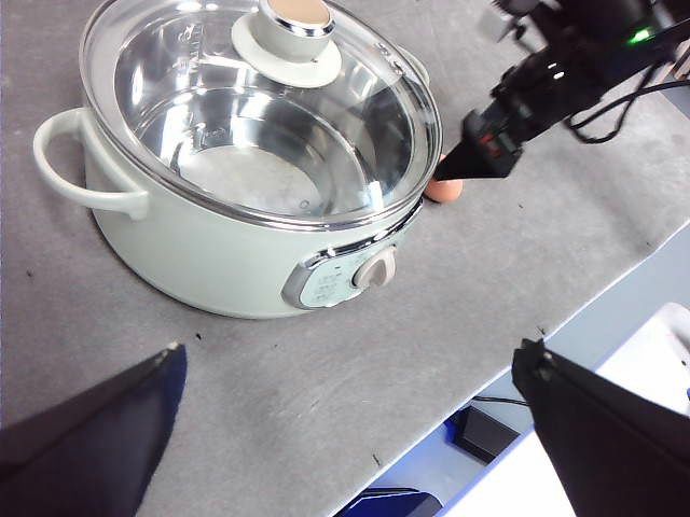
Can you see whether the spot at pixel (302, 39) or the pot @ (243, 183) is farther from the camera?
the pot @ (243, 183)

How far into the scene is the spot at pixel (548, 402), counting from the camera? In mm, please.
115 millimetres

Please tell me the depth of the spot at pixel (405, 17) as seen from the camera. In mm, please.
721 millimetres

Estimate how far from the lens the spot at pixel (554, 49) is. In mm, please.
374 millimetres

